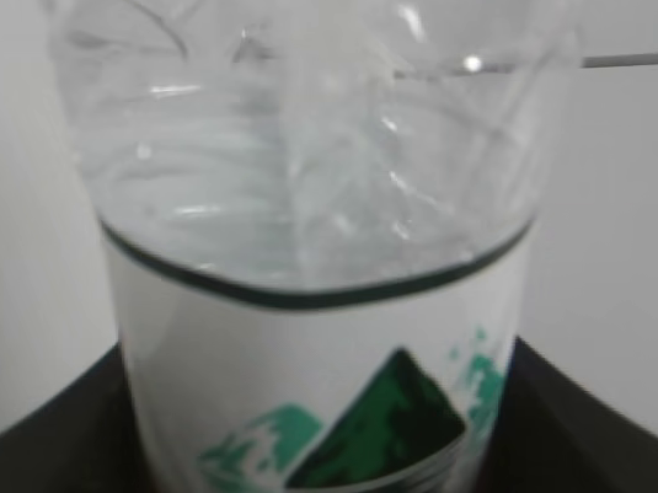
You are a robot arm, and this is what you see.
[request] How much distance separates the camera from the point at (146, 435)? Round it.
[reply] about 10 cm
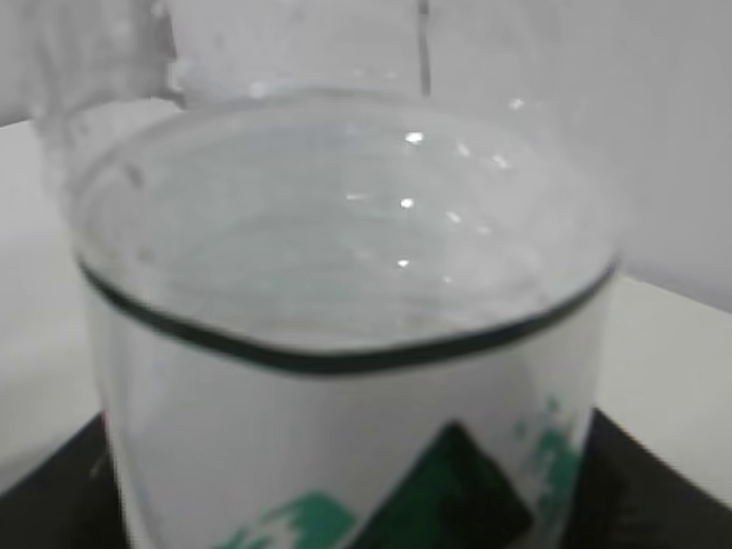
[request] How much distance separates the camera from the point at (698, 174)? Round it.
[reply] about 32 cm
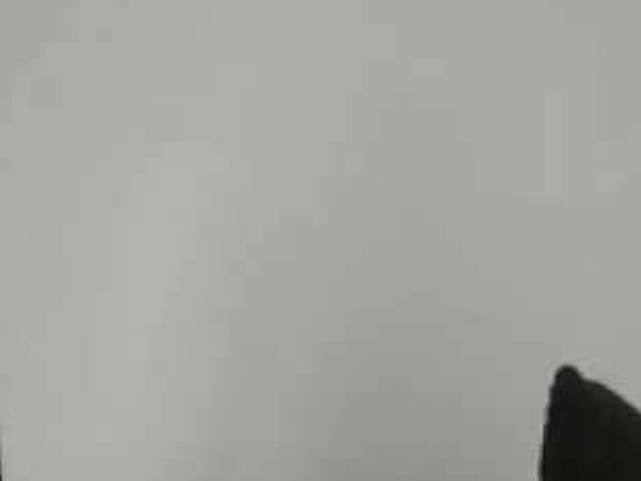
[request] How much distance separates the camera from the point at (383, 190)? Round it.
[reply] about 40 cm
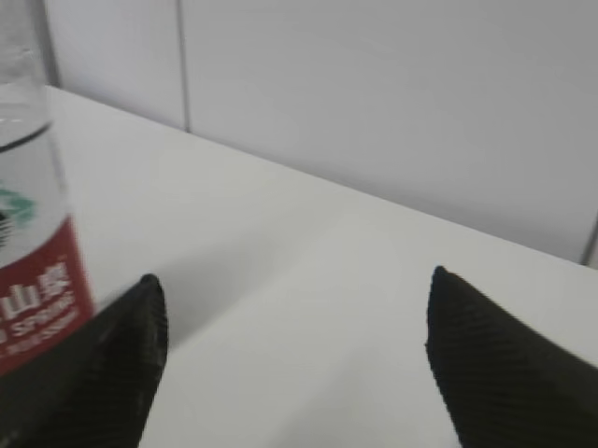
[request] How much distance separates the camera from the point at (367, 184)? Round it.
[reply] about 40 cm
